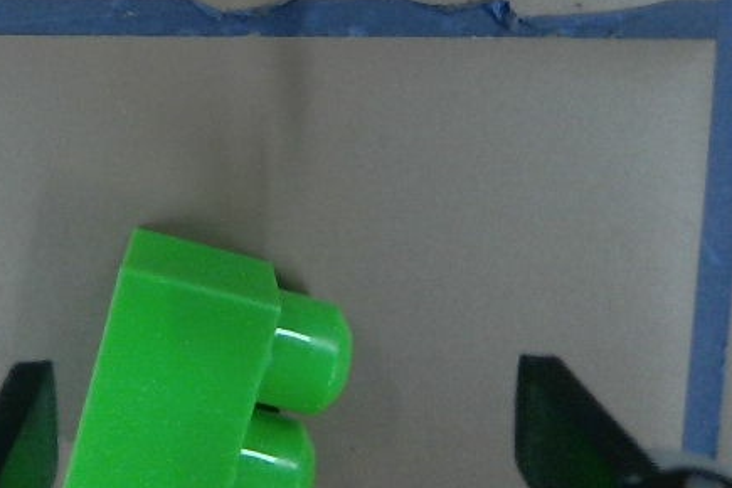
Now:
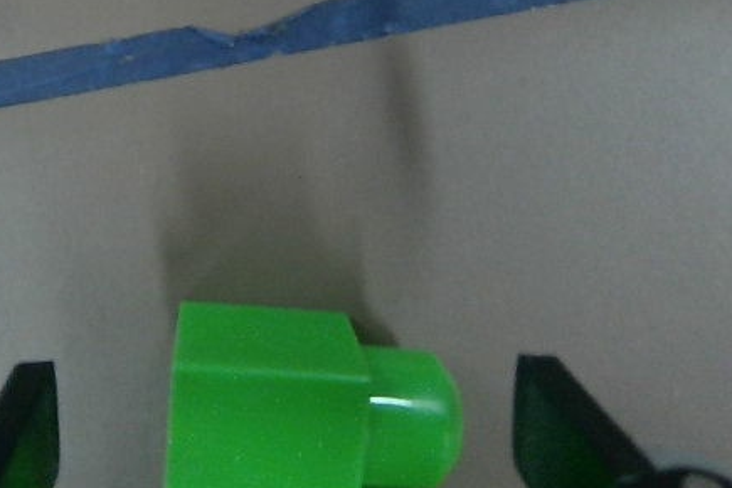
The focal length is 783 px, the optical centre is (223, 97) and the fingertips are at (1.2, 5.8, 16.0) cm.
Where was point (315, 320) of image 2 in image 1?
[244, 261]
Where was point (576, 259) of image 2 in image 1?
[471, 253]
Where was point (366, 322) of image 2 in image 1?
[285, 271]
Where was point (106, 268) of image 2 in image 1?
[76, 188]
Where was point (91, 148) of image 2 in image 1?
[83, 84]
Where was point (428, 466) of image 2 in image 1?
[314, 394]
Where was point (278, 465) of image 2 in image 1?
[192, 367]
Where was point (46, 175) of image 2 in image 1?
[40, 100]
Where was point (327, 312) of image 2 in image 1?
[254, 258]
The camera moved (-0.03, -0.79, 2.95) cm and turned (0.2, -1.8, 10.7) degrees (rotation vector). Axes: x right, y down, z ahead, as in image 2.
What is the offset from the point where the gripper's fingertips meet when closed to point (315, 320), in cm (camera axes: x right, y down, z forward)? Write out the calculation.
Match in image 1: (244, 261)
Lens distortion: small
With the camera's turn undone = (244, 261) rotated by (-0.2, 1.8, -10.7) degrees = (299, 255)
Disparity in y = 255 - 320 = -65 px
Pixels from centre = 255 - 97 = 158 px
Depth = (focal length * move down - pixels from centre * move ahead) / disparity = (783 * (-0.79) - 158 * 2.95) / (-65) = (-618.57 - 466.1) / (-65) = -1084.67 / (-65) = 16.7 cm
Right of the camera = (x - centre x) * depth / focal length = (315 - 223) * 16.7 / 783 = 2.0 cm
Down from the camera = (y - centre y) * depth / focal length = (320 - 97) * 16.7 / 783 = 4.8 cm
Offset = (right, down, depth) - fingertips = (2.0, 4.8, 16.7) - (1.2, 5.8, 16.0) = (0.8, -1.0, 0.7) cm
If I closed now, would that point be between the fingertips? maybe
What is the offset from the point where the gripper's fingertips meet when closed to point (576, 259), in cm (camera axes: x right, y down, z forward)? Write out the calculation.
Match in image 1: (471, 253)
Lens distortion: small
With the camera's turn undone = (471, 253) rotated by (-0.2, 1.8, -10.7) degrees = (524, 206)
Disparity in y = 206 - 259 = -53 px
Pixels from centre = 206 - 97 = 109 px
Depth = (focal length * move down - pixels from centre * move ahead) / disparity = (783 * (-0.79) - 109 * 2.95) / (-53) = (-618.57 - 321.55) / (-53) = -940.12 / (-53) = 17.7 cm
Right of the camera = (x - centre x) * depth / focal length = (576 - 223) * 17.7 / 783 = 8.0 cm
Down from the camera = (y - centre y) * depth / focal length = (259 - 97) * 17.7 / 783 = 3.7 cm
Offset = (right, down, depth) - fingertips = (8.0, 3.7, 17.7) - (1.2, 5.8, 16.0) = (6.8, -2.1, 1.7) cm
If I closed now, would that point be between the fingertips? no
